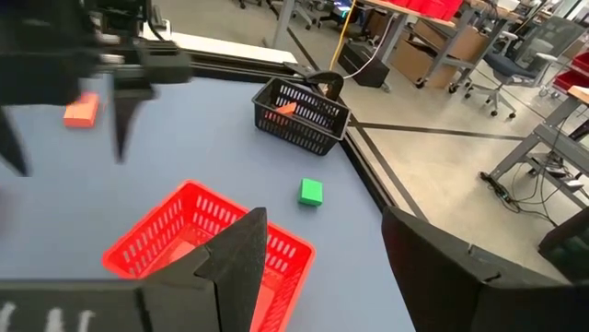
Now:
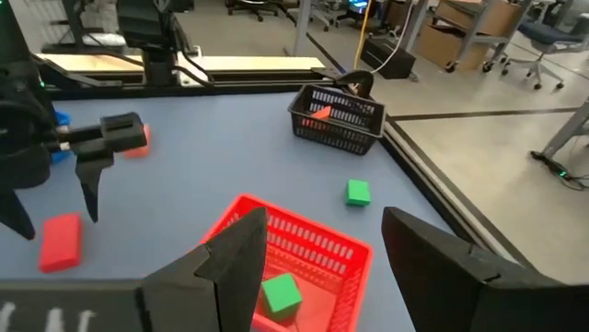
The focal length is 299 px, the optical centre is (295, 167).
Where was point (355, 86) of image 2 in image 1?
[325, 86]
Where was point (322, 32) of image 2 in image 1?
[304, 30]
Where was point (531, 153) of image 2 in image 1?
[480, 174]
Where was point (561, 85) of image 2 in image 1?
[514, 115]
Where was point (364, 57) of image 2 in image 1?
[341, 61]
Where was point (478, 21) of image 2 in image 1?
[449, 44]
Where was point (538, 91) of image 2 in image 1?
[494, 118]
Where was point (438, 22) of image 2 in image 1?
[414, 39]
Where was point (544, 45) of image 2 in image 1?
[503, 76]
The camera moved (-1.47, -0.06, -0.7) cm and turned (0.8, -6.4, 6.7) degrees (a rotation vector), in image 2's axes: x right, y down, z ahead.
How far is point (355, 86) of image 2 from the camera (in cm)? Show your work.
In image 1: (325, 86)
Lens distortion: small
Corrected for the turn = (325, 86) rotated by (-0.8, 6.4, -6.7) degrees = (349, 84)
Parallax in x = 349 − 355 = -6 px, too small to triangulate
Estimated depth ≈ 67.2 cm
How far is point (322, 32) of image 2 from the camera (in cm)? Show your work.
In image 1: (304, 30)
Lens distortion: small
Corrected for the turn = (304, 30) rotated by (-0.8, 6.4, -6.7) degrees = (322, 32)
Parallax in x = 322 − 322 = 0 px, too small to triangulate
Estimated depth ≈ 344.6 cm
